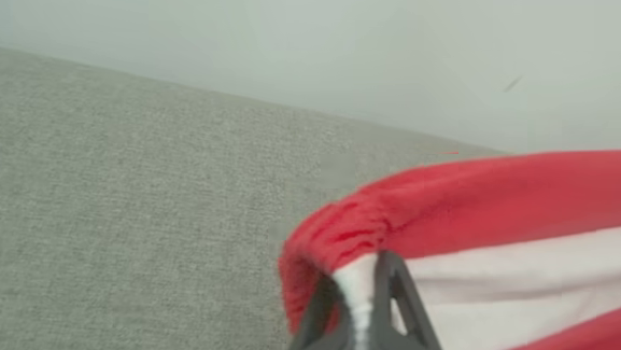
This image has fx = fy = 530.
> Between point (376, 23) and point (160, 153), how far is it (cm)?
28.1 cm.
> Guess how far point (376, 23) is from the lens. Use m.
0.469 m.
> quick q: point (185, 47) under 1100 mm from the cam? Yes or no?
Yes.
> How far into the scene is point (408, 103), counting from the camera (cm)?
50.9 cm.
